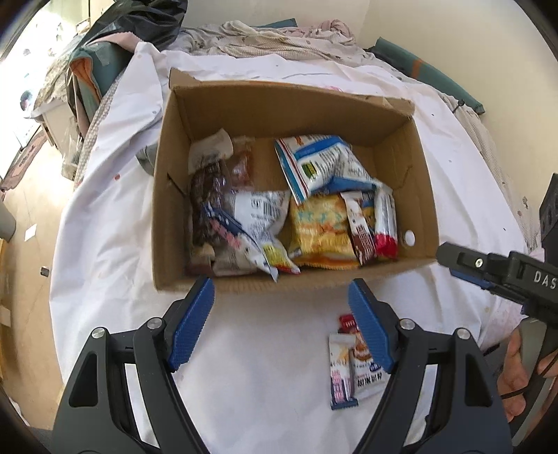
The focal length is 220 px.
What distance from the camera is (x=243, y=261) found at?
199mm

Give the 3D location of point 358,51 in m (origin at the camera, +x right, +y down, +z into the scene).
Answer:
(0.426, -0.943, 0.831)

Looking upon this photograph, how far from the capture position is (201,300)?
0.09 m

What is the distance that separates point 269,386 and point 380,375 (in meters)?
0.12

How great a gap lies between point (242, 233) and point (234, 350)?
0.12 m

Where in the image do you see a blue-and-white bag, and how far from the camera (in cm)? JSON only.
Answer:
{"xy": [313, 163], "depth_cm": 21.8}

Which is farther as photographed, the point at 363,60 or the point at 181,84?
the point at 363,60

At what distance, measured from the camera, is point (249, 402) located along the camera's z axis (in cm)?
15.8

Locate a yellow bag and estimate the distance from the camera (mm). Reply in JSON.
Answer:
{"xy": [321, 231], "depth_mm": 221}

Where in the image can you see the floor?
(25, 245)

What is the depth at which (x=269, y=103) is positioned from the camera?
20.0 centimetres

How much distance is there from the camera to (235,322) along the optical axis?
202 mm

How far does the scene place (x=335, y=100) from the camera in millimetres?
195

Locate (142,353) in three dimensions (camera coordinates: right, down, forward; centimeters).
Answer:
(-4.7, 4.4, 5.2)

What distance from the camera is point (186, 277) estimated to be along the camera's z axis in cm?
19.5

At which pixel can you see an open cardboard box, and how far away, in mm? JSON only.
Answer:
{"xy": [167, 195], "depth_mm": 169}

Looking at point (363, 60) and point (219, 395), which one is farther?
point (363, 60)

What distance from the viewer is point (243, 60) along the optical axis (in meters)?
0.58

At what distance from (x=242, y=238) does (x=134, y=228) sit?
0.547ft

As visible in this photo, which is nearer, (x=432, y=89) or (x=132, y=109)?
(x=132, y=109)

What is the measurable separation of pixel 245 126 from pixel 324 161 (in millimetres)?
106
